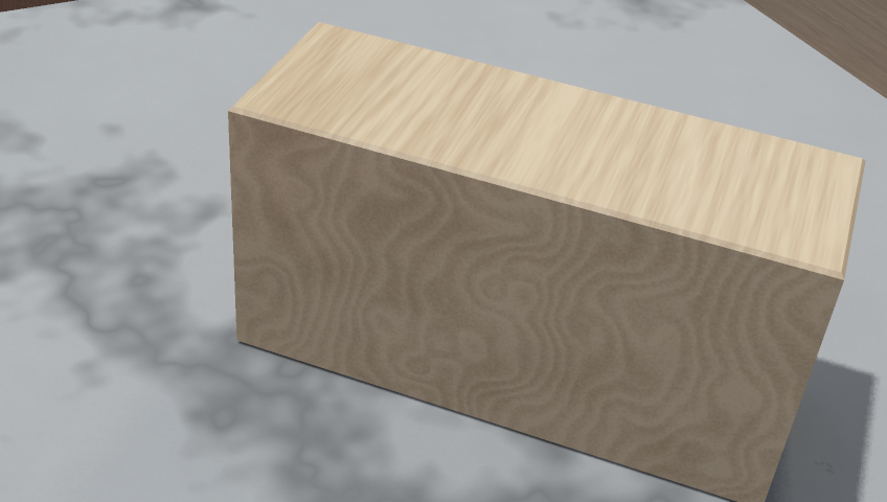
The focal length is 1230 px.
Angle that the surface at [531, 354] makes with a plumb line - 0 deg
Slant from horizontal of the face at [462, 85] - 0 deg
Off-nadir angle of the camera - 52 deg
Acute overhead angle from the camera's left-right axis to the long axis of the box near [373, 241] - 20 deg
